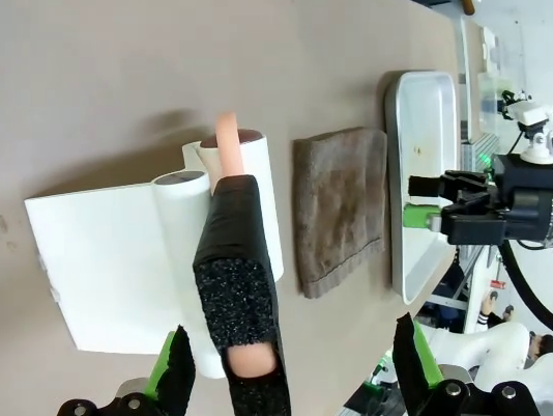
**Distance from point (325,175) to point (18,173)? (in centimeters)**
I get 27.6 cm.

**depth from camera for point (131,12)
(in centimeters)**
Close to 20.9 cm.

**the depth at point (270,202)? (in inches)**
The camera is 10.0 in from point (270,202).

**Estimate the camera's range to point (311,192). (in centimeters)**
Its depth is about 35.5 cm.

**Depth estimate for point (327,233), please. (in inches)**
It's about 15.5 in away.

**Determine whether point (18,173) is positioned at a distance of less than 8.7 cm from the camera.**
No.

